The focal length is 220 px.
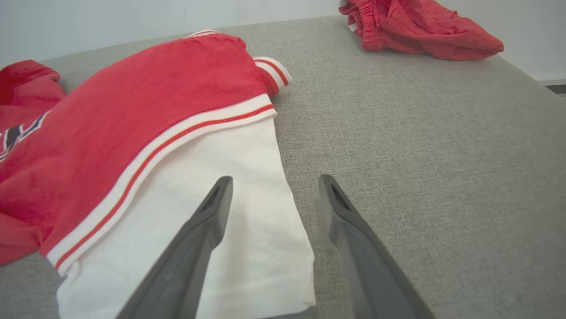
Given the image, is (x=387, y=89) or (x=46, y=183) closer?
(x=46, y=183)

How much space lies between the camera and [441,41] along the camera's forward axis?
0.217m

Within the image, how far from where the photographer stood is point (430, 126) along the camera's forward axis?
16.9 centimetres

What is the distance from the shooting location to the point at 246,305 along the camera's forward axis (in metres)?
0.102

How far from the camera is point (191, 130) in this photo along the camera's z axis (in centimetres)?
13.0

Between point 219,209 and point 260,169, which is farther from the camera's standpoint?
point 260,169

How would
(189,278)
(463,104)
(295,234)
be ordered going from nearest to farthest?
(189,278)
(295,234)
(463,104)

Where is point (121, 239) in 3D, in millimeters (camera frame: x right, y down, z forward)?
(-91, 36, 120)

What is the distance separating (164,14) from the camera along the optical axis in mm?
478

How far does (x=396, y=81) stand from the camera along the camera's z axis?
0.679 feet

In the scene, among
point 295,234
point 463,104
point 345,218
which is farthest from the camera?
point 463,104

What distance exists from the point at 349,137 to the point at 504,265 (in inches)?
4.55

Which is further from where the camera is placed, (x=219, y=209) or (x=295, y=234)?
(x=295, y=234)

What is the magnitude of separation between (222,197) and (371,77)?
7.62 inches

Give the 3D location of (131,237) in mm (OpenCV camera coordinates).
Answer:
(-85, 34, 120)

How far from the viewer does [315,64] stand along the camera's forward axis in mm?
230

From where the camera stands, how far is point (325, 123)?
6.78 inches

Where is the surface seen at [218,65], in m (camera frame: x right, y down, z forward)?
(-0.045, -0.078, 0.151)

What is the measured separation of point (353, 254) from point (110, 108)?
163mm

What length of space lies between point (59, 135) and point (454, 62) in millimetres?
357

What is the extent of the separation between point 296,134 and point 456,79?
0.583ft

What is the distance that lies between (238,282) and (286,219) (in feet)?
0.132

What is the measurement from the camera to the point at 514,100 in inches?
7.39
